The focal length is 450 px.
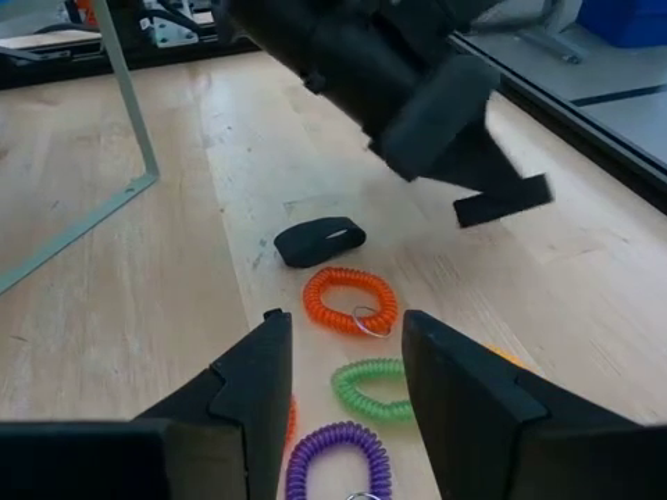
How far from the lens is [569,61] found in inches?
103.78

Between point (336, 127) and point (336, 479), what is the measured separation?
312 mm

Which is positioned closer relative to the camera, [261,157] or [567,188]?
[567,188]

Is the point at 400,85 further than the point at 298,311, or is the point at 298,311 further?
the point at 298,311

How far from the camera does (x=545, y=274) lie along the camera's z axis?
28.8cm

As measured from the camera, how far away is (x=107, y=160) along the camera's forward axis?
0.38m

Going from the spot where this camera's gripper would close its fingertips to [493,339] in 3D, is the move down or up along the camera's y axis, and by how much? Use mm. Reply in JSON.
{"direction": "down", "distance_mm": 30}

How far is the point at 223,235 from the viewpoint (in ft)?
1.02

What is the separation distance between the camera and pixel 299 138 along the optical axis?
1.337 feet

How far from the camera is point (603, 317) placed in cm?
26.4

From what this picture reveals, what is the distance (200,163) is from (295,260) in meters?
0.15

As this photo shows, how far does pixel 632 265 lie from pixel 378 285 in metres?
0.16

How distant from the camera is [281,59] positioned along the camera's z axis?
251 mm

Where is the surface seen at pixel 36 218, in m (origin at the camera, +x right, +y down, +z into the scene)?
(-0.225, -0.024, 0.322)

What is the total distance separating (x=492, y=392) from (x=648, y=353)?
9.15 inches

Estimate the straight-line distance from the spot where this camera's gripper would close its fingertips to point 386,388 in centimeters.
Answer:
13.4

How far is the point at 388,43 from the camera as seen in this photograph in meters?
0.24

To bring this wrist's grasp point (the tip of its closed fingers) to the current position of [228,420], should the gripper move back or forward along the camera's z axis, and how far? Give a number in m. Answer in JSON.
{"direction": "back", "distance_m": 0.053}

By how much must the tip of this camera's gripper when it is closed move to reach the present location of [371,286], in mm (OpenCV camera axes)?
(20, 3, 165)

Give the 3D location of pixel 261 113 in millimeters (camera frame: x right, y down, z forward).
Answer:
(-72, -136, 442)

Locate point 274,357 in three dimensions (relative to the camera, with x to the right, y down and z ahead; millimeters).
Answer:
(-10, 19, 77)

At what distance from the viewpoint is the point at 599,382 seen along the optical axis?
0.770 feet

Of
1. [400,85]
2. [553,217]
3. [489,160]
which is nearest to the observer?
[400,85]

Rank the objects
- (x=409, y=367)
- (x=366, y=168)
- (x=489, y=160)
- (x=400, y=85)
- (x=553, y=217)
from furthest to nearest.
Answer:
(x=366, y=168) → (x=553, y=217) → (x=489, y=160) → (x=400, y=85) → (x=409, y=367)

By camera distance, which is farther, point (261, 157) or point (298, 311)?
point (261, 157)

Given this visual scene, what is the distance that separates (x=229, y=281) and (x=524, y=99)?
33.9cm
